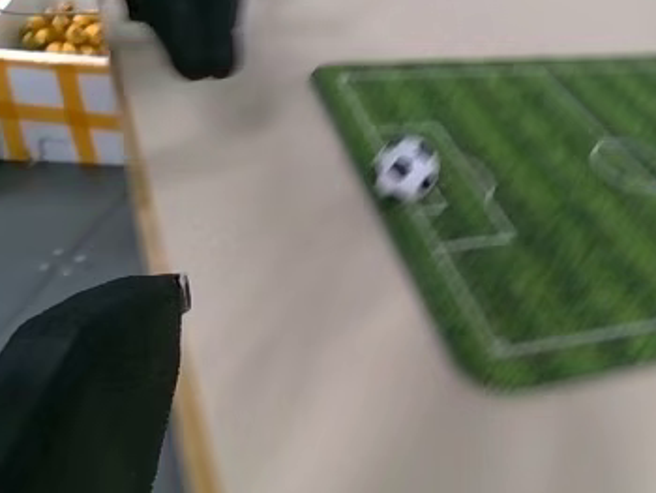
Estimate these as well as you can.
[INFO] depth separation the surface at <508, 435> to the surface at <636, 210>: 8.4 cm
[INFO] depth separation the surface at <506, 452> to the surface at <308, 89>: 15.0 cm
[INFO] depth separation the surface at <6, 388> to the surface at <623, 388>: 13.7 cm
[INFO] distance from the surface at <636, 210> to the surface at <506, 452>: 13.4 cm
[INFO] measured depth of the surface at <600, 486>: 18.3 cm
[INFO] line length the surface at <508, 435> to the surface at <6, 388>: 15.0 cm
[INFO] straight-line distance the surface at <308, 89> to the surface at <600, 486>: 22.0 cm
